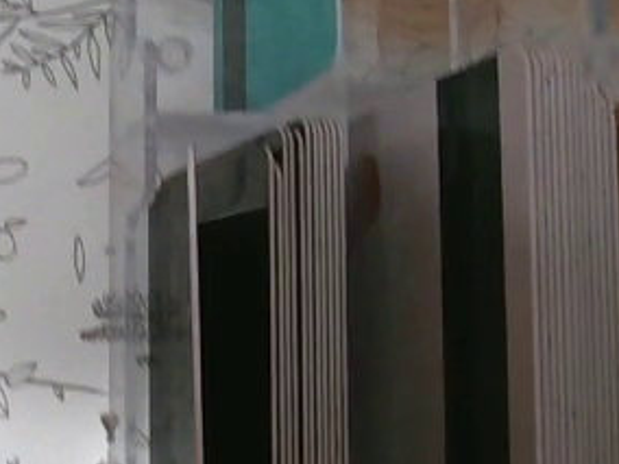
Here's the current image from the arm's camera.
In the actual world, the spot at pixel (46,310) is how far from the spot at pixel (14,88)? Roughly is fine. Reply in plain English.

Straight line: 4 cm.

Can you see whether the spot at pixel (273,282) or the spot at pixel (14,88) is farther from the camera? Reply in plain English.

The spot at pixel (14,88).

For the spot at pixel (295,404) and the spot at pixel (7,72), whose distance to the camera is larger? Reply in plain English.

The spot at pixel (7,72), it's more distant.

